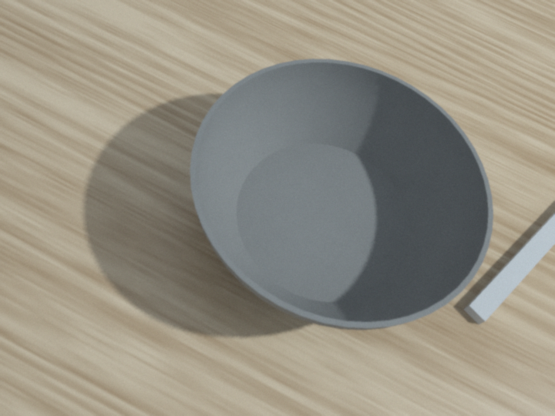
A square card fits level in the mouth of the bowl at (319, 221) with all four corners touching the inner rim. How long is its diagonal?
Roughly 5.1 inches

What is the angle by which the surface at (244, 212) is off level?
Roughly 0 degrees

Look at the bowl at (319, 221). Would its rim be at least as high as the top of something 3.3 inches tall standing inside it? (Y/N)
N

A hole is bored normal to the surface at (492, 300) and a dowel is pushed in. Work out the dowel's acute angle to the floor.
Roughly 90 degrees

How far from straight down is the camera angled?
Roughly 30 degrees

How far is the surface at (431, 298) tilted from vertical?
Roughly 20 degrees

